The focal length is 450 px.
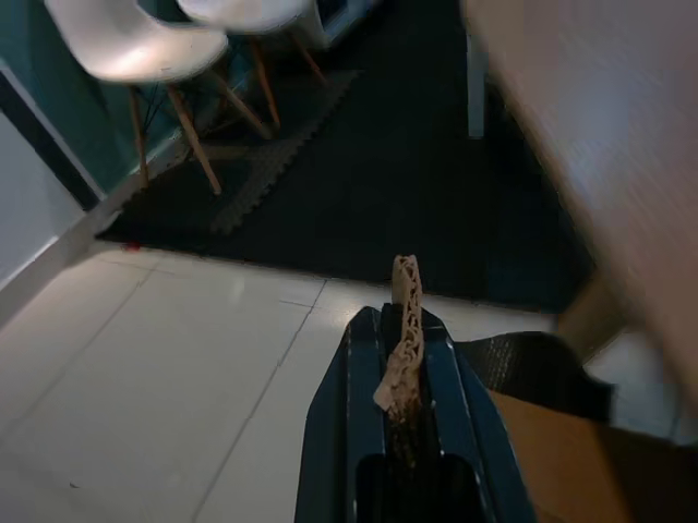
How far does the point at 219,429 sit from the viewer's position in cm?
94.9

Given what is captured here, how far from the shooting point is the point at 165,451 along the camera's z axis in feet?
3.07

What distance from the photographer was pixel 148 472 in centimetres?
91.5

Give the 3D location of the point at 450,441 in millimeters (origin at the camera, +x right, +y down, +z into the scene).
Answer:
(14, 27, 64)

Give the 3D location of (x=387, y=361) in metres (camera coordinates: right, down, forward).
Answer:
(0.006, 0.018, 0.078)

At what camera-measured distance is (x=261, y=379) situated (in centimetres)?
100.2

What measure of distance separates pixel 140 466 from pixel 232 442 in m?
0.20

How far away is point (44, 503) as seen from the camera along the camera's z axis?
0.90m

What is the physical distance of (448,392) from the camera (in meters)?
0.07

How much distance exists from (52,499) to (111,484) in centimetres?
12.2

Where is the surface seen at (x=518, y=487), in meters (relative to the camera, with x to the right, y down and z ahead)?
(0.023, 0.032, 0.062)

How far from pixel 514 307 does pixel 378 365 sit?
3.078 ft

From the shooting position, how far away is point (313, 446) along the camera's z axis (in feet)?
0.22

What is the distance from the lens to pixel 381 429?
6.7 centimetres

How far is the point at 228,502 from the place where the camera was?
86.2 centimetres
